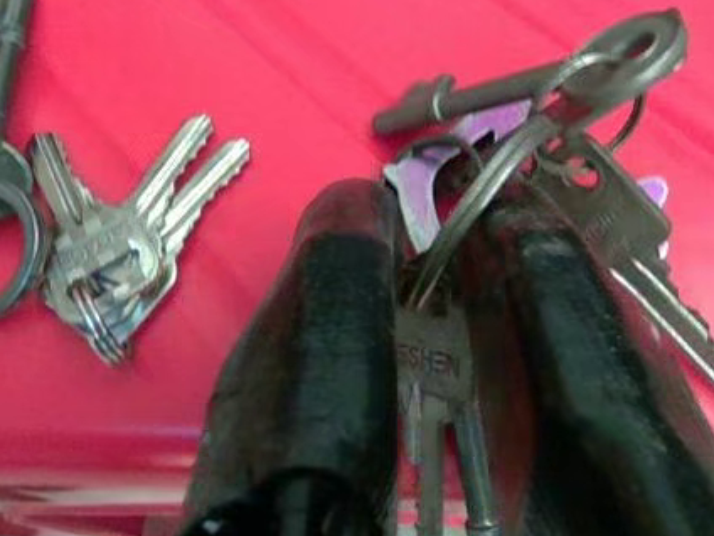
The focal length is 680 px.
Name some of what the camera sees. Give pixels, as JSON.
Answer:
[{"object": "keys", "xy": [566, 149]}]

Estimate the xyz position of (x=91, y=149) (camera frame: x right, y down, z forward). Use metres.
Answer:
(-0.056, -0.025, 0.145)

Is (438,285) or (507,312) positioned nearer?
(507,312)

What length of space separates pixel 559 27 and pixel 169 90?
89mm

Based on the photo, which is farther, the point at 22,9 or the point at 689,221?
the point at 22,9

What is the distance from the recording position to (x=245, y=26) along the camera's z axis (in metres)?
0.155

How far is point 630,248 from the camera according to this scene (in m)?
0.124

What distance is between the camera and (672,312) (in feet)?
0.396

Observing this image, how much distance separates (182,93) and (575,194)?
0.283 ft

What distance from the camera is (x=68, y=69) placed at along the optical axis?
0.154 metres

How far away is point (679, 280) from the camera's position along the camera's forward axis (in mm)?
124

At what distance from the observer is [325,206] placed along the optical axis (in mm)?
90

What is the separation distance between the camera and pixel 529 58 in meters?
0.145

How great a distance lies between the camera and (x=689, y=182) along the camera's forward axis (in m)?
0.130

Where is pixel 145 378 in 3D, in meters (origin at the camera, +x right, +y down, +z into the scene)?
(-0.038, 0.020, 0.128)

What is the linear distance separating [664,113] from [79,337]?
0.124 meters

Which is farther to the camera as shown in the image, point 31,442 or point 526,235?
point 31,442

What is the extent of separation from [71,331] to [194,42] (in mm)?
69
